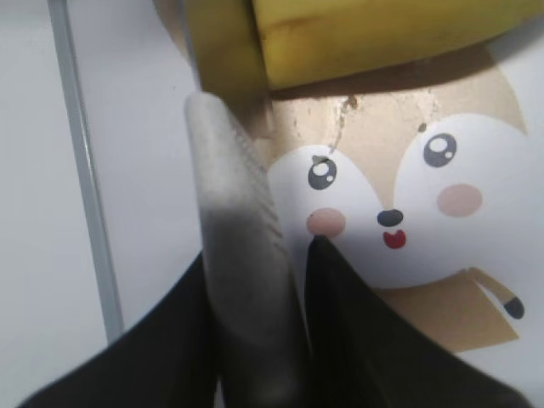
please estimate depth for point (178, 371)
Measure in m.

0.063 m

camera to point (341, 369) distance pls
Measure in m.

0.079 m

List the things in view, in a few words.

Gripper, yellow object, cartoon-printed surface

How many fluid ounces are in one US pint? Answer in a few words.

16 fluid ounces

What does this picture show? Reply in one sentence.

A blurry grey gripper finger reaches over a surface printed with a smiling cartoon animal, with a yellow object at the top.

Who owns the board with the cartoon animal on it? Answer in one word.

Unknown

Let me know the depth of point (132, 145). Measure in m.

0.161 m

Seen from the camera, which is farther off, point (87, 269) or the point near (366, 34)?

Point (87, 269)

